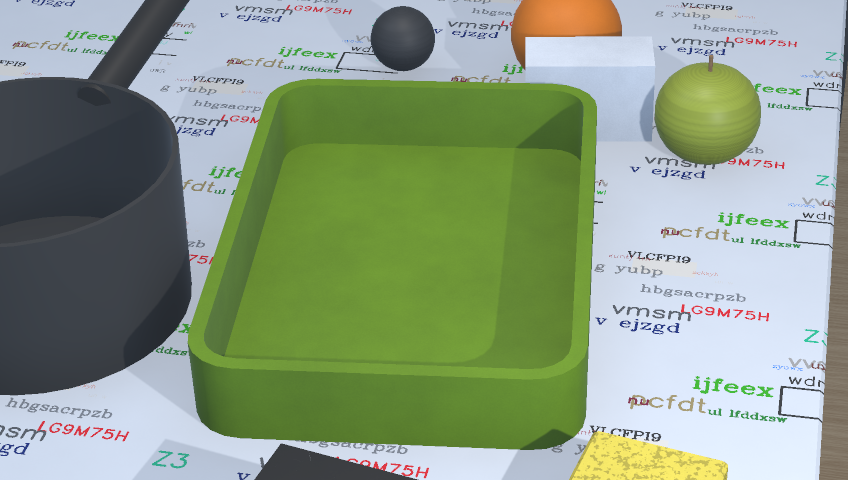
How far away from the viewer does the tray located at column 405, row 268 sit?
A) 157 in
B) 308 in
C) 41 in
D) 80 in
C)
Please tell me the depth of the ball located at column 402, row 38 as seen from the camera.
A) 22 in
B) 208 in
C) 99 in
D) 47 in
D)
Check which of the block located at column 601, row 77 and the spot at pixel column 828, row 449 is farther from the camera.
A) the spot at pixel column 828, row 449
B) the block located at column 601, row 77
A)
Which is closest to the camera between the spot at pixel column 272, row 445 and the spot at pixel column 431, row 144?
A) the spot at pixel column 272, row 445
B) the spot at pixel column 431, row 144
A)
What's the range from the camera to the spot at pixel column 375, row 315?
A) 39 in
B) 61 in
A)
what is distance of the spot at pixel column 19, row 121 to the camera
A) 41 in
B) 21 in
C) 10 in
A)
So how far away from us is the spot at pixel column 503, row 260 in this picture?
A) 87 in
B) 41 in
B)
Tell me the distance between the camera and the spot at pixel column 552, row 15.
A) 66 in
B) 94 in
C) 46 in
C)
